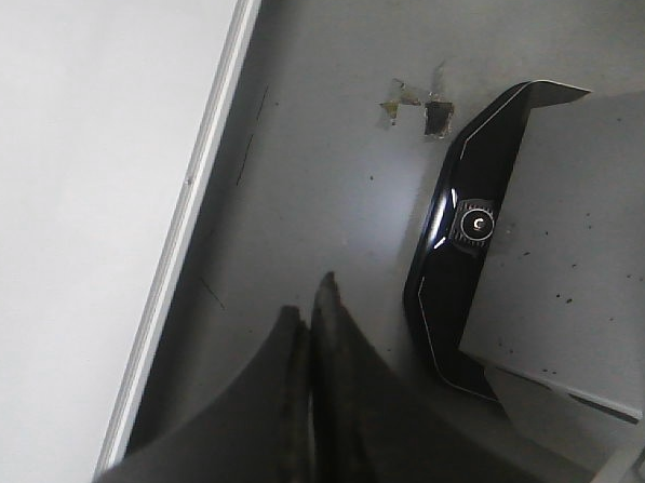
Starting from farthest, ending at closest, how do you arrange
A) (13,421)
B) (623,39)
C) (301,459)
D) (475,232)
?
1. (623,39)
2. (475,232)
3. (13,421)
4. (301,459)

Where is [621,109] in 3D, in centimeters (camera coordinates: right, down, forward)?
(32.1, -14.2, 57.4)

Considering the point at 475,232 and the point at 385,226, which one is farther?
the point at 385,226

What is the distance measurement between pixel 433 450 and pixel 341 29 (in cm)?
101.9

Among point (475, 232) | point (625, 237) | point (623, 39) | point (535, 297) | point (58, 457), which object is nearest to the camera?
point (58, 457)

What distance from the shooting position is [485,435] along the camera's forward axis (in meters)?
0.925

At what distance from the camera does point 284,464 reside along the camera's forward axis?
62 millimetres

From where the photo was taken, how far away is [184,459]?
60mm

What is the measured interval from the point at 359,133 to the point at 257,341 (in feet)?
1.428

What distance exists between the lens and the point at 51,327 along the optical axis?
302mm

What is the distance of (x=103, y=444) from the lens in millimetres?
344

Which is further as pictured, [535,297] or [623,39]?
[623,39]

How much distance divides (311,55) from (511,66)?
365 mm

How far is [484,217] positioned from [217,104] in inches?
22.01

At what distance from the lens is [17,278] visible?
0.927 ft

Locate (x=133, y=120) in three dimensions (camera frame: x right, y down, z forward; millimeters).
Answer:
(-111, -71, 309)

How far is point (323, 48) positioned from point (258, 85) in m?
0.142

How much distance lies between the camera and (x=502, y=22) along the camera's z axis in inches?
37.77

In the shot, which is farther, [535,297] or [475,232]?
[475,232]

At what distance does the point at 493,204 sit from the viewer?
819 millimetres

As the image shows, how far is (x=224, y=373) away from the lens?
101.2cm

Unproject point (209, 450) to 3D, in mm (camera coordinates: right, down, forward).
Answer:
(-13, 24, 63)

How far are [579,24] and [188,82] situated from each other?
34.20 inches
